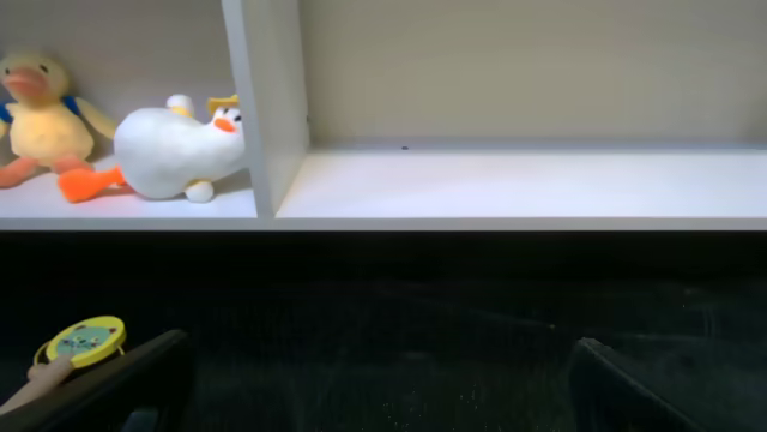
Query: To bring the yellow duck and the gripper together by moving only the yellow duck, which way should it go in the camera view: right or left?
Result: right
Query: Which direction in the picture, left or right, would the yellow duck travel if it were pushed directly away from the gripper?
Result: left
